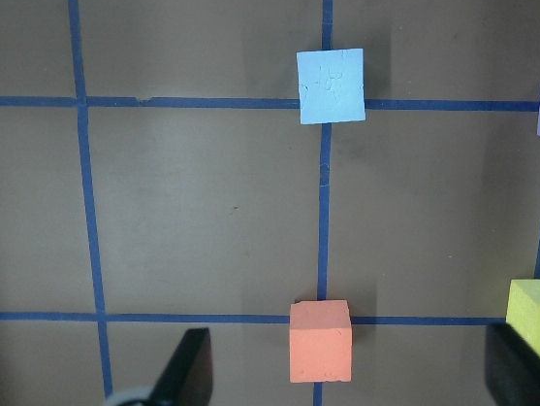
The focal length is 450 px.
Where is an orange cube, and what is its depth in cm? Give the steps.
Position in the image: (321, 340)
Edges: (320, 300), (320, 382)
Size in the image = 382 - 300 = 82 px
Actual size ≈ 8.0 cm
Depth = focal length * actual size / size in the image = 450 * 8.0 / 82 = 43.9 cm
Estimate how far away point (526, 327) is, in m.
0.450
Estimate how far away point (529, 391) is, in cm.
11.4
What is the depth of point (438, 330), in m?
0.502
